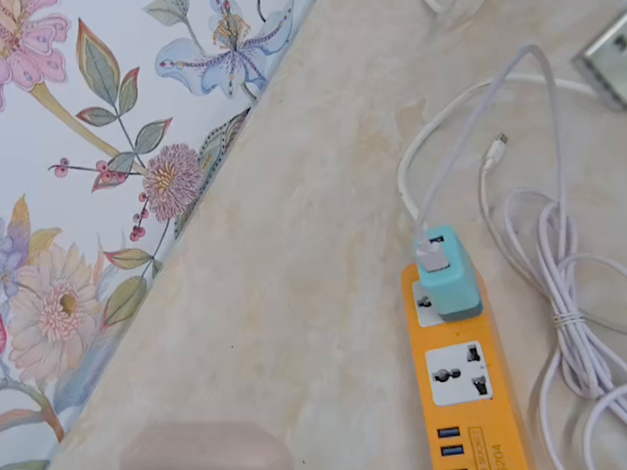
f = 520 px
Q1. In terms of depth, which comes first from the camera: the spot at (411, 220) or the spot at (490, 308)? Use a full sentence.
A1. Out of the spot at (411, 220) and the spot at (490, 308), closest to the camera is the spot at (490, 308).

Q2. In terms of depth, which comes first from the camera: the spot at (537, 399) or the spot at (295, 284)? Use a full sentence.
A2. Out of the spot at (537, 399) and the spot at (295, 284), closest to the camera is the spot at (537, 399).

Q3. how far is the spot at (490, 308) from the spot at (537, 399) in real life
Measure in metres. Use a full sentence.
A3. The 3D distance between the spot at (537, 399) and the spot at (490, 308) comes to 0.058 m.

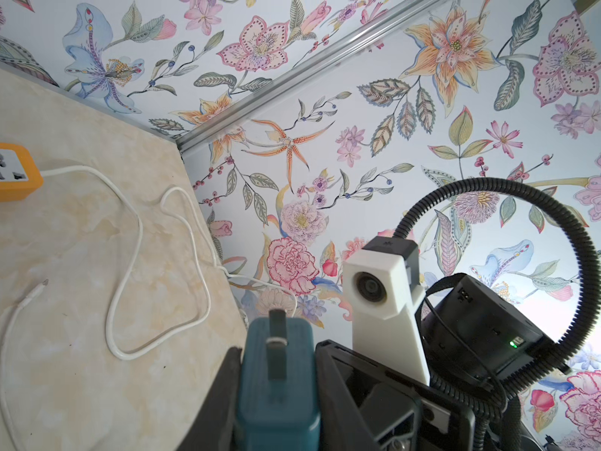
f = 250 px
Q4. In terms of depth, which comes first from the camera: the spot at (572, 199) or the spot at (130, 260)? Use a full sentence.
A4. Out of the spot at (572, 199) and the spot at (130, 260), closest to the camera is the spot at (130, 260).

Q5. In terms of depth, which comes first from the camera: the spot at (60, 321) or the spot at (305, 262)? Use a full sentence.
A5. Out of the spot at (60, 321) and the spot at (305, 262), closest to the camera is the spot at (60, 321).

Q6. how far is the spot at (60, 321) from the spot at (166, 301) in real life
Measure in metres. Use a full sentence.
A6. The 3D distance between the spot at (166, 301) and the spot at (60, 321) comes to 0.160 m.

